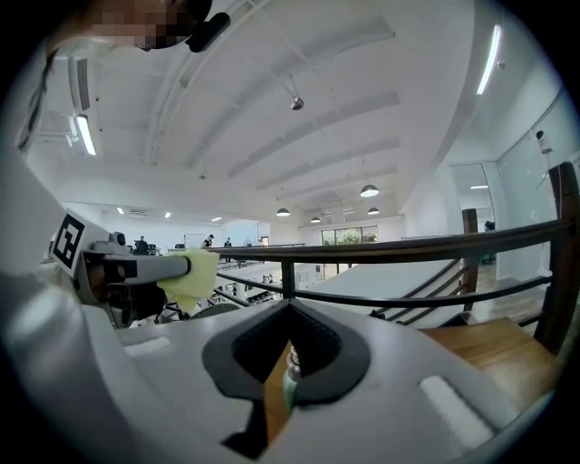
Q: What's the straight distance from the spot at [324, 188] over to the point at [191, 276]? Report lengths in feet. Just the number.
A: 17.9
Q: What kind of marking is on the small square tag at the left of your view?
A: A black-and-white fiducial marker pattern
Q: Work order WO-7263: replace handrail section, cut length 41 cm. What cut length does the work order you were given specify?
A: 41 cm
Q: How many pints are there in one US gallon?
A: 8 pints
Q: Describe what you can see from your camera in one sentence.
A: Through a round fisheye view, my dark gripper fingers are in front of a wooden surface beside a dark railing, with a pale yellow cloth on the left and a bright white room with hanging lamps beyond.
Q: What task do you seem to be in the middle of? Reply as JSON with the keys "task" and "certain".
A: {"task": "handling a small object between the gripper fingers, possibly a bottle, with a yellow cloth nearby", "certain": false}
